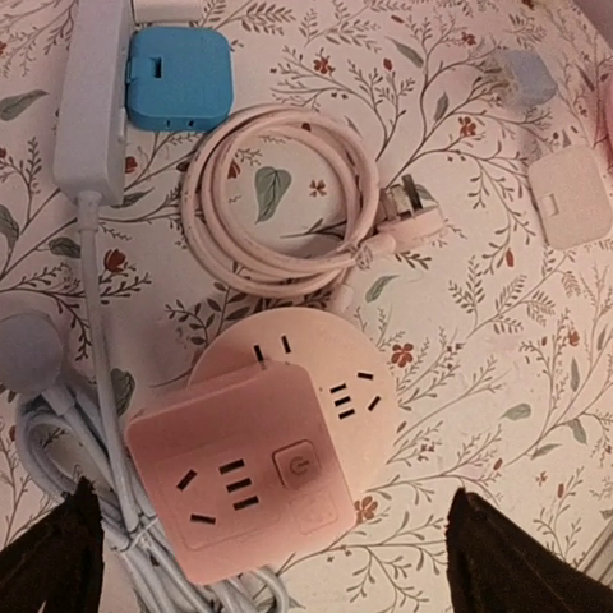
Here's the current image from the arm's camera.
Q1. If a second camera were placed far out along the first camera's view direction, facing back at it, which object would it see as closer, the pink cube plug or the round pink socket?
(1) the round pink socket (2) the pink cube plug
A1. 1

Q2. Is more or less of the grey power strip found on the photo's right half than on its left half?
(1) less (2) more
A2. 1

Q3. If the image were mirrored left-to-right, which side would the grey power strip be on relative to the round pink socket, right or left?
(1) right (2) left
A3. 1

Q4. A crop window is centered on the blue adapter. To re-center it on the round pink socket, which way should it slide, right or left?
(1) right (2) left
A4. 1

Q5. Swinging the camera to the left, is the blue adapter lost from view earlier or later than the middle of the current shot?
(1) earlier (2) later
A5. 2

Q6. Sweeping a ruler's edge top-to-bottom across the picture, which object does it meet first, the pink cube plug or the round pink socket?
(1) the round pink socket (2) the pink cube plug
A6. 1

